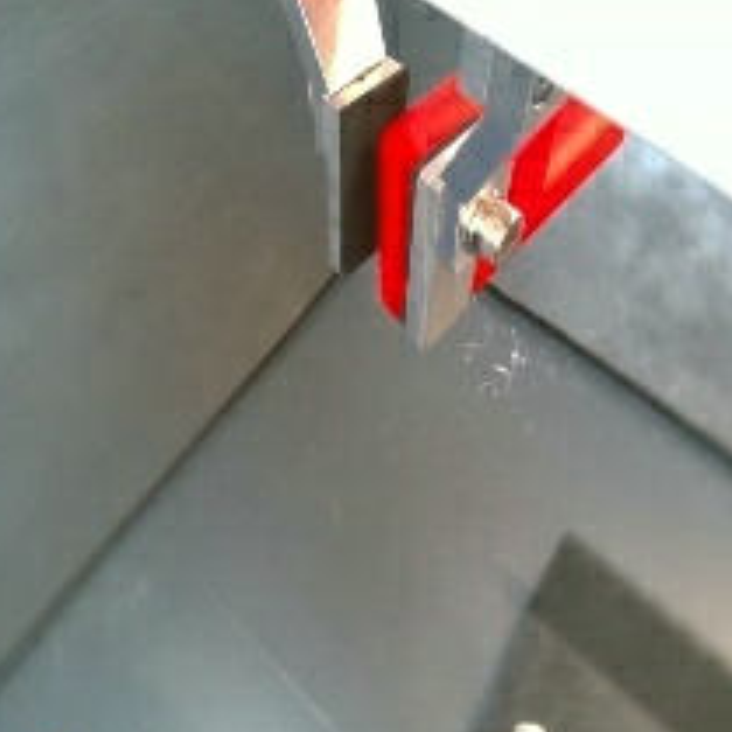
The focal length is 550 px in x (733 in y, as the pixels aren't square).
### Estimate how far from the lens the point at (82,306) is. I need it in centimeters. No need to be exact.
30

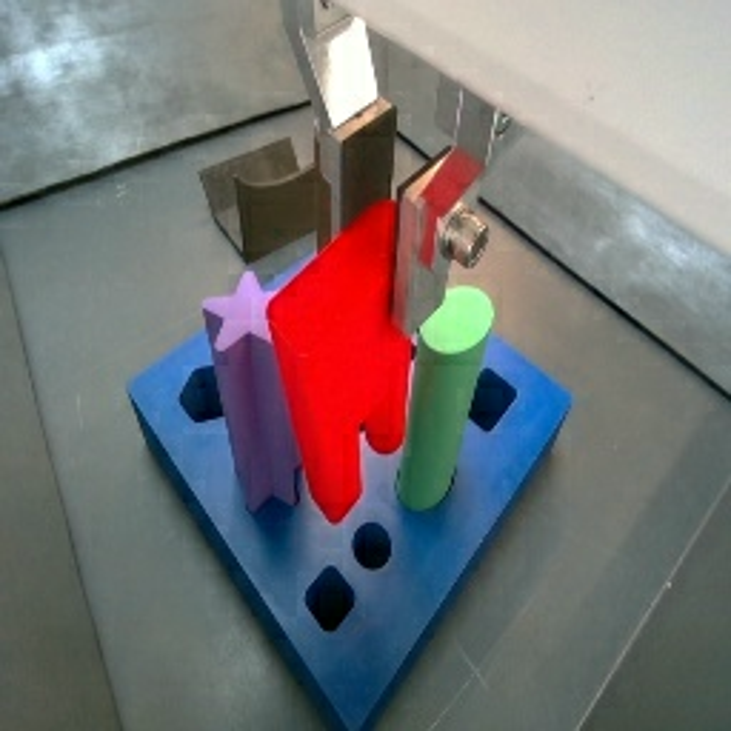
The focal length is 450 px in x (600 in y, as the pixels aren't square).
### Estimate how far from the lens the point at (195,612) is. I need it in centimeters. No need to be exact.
28

